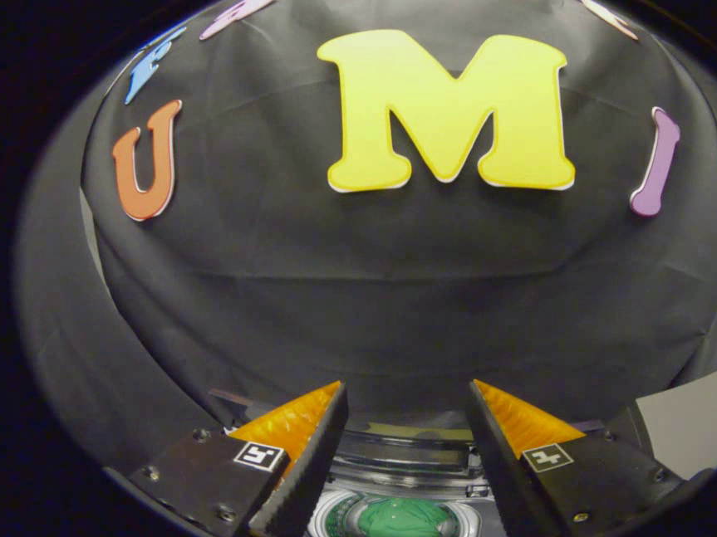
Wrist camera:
the point at x=376, y=372 z distance from camera - 568 millimeters
the point at x=629, y=259 z distance from camera - 314 millimeters
the point at x=376, y=388 z distance from camera - 598 millimeters
the point at x=505, y=339 z distance from camera - 461 millimeters
the point at x=297, y=339 z distance from camera - 556 millimeters
the point at x=381, y=139 z distance from camera - 317 millimeters
lens-to-point at x=503, y=374 distance - 516 millimeters
straight-line distance the point at x=503, y=374 to the point at x=376, y=388 - 314 millimeters
